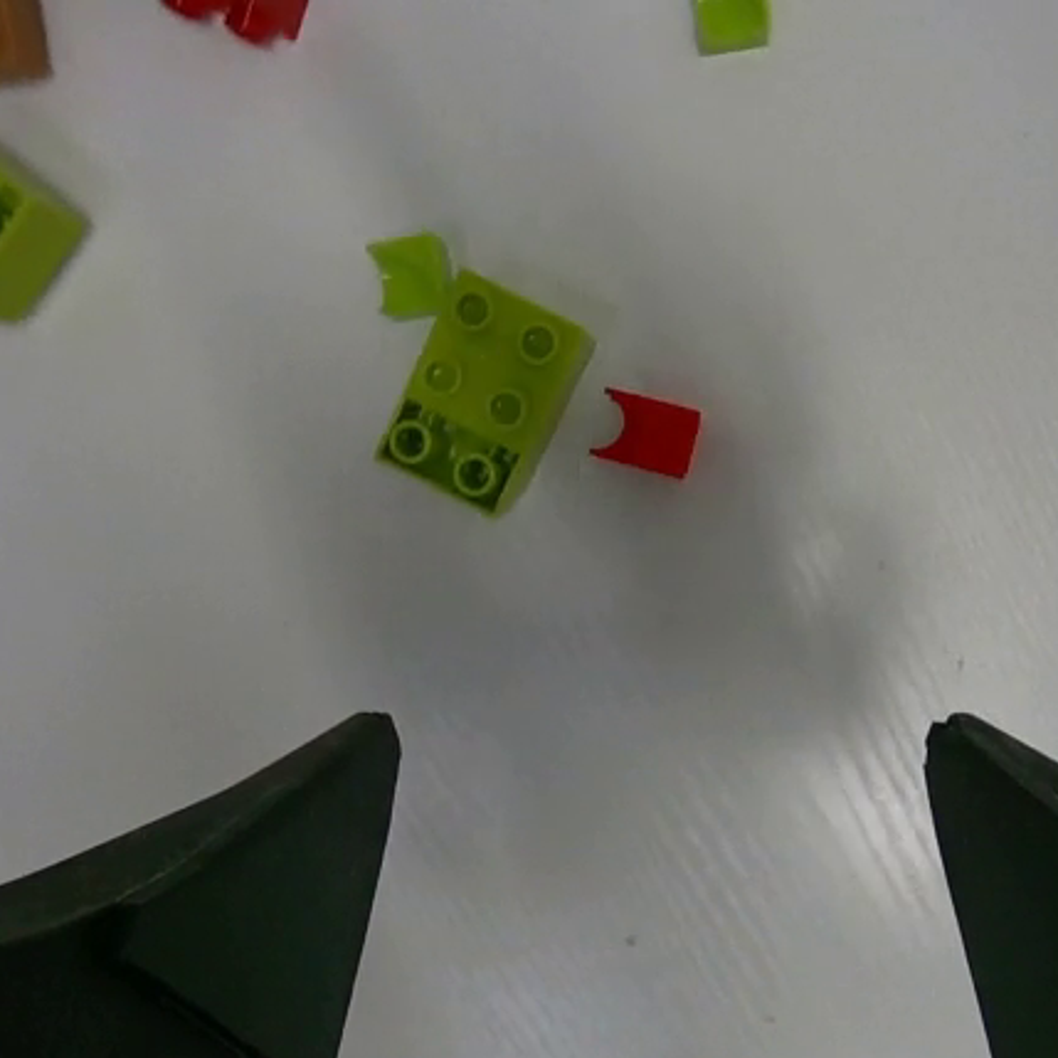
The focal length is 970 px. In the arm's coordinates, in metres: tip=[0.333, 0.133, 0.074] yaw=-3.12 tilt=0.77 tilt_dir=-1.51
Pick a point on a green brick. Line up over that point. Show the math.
Green brick: pixel (492, 383)
Going straight down, the gripper lands at: (674, 659)
Error right in the picture ~ -0.040 m
Error up in the picture ~ 0.065 m
Picture right, in the arm's axes = (cos(yaw), sin(yaw)) = (cos(-3.12), sin(-3.12)) = (-1.000, -0.022)
Picture up, in the arm's axes = (-sin(yaw), cos(yaw)) = (0.022, -1.000)
Move = error right * picture right + error up * picture up = -0.040 * (-1.000, -0.022) + 0.065 * (0.022, -1.000) = (0.041, -0.064) m
New position = tip + move = (0.333, 0.133) + (0.041, -0.064) = (0.374, 0.069) m
Length of the move = sqrt(0.041**2 + (-0.064)**2) = 0.076 m
Lined up to begin with (within 0.02 m)? 0.076 >= 0.02, so no
